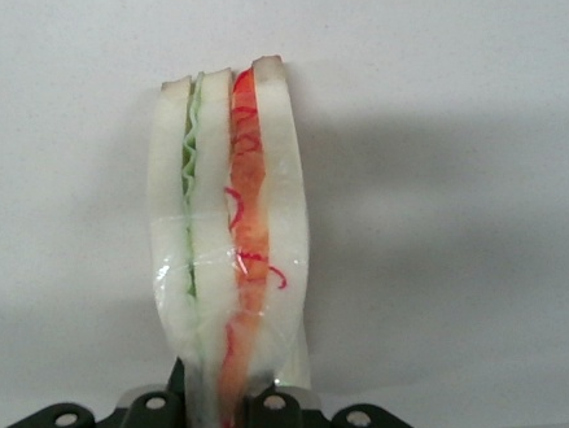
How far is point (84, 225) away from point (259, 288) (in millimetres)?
113

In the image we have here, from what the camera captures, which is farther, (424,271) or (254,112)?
(424,271)

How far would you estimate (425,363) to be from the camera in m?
0.241

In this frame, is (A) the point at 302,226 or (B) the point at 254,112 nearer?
(A) the point at 302,226

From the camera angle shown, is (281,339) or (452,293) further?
(452,293)

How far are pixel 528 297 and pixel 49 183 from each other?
21.8cm

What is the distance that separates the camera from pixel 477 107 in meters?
0.205

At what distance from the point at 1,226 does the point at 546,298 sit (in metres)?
0.245

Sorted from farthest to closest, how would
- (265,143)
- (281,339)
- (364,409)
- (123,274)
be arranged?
1. (123,274)
2. (265,143)
3. (281,339)
4. (364,409)

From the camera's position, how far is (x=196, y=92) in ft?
0.582

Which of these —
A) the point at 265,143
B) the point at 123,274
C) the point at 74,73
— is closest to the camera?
the point at 265,143

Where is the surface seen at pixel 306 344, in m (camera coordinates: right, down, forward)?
(0.010, 0.059, 0.230)

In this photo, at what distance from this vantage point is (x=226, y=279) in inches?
5.40

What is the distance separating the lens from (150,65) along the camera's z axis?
196 mm

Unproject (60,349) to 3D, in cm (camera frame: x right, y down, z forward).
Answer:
(-10.6, 6.4, 23.4)

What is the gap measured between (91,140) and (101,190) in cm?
2.1

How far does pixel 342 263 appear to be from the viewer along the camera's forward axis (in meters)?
0.224

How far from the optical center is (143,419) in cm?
11.1

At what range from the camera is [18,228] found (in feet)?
0.705

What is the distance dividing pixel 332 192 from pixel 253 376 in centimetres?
10.3

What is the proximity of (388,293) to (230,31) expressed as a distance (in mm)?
132

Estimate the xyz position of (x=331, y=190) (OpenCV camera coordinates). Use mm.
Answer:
(20, -10, 214)

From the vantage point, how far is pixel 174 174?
6.01 inches
